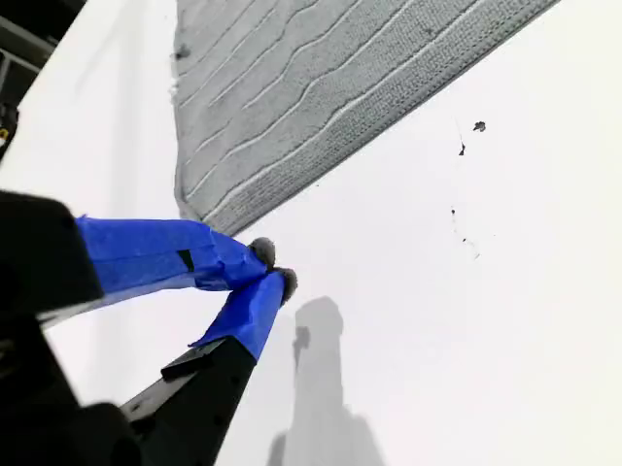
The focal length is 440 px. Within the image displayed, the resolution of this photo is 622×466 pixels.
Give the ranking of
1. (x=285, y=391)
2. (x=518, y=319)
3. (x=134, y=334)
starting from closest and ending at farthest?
(x=518, y=319) < (x=285, y=391) < (x=134, y=334)

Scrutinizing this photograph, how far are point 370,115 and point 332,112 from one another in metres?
0.015

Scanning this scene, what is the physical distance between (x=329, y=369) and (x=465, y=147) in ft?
0.218

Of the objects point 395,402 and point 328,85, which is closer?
point 395,402

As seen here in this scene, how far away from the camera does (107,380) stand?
0.615 ft

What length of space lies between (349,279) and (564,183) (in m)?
0.056

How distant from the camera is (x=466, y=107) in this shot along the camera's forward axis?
111mm

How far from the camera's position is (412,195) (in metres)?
0.115

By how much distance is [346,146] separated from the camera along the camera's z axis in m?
0.135

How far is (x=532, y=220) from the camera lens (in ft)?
0.304

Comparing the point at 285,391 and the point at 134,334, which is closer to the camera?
the point at 285,391

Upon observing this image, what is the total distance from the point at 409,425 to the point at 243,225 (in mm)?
89

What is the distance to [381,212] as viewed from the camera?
0.394 feet

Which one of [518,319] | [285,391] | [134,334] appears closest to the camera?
[518,319]

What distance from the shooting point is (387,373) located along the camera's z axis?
4.14 inches

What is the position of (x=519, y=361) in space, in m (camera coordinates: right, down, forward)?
(0.041, 0.026, 0.088)

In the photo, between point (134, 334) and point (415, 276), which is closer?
point (415, 276)

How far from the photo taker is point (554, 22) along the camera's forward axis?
10.2cm

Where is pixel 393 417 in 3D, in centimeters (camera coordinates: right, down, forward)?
(1.8, 4.3, 10.1)

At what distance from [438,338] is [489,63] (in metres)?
0.069

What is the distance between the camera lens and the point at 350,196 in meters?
0.129

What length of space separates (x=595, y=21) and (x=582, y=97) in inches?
0.74

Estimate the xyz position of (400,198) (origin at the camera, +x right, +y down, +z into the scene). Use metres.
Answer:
(0.023, -0.009, 0.117)
